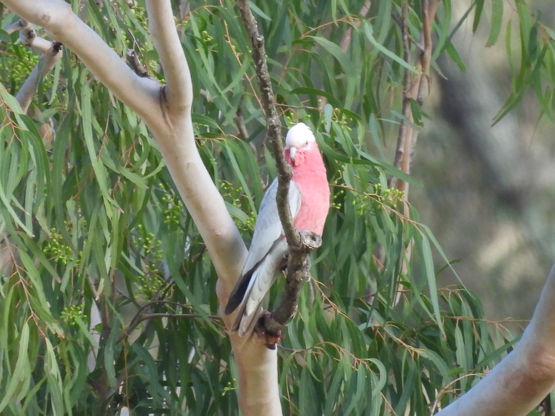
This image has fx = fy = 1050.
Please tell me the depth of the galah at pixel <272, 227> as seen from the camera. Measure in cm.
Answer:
The scene depth at the galah at pixel <272, 227> is 147cm.
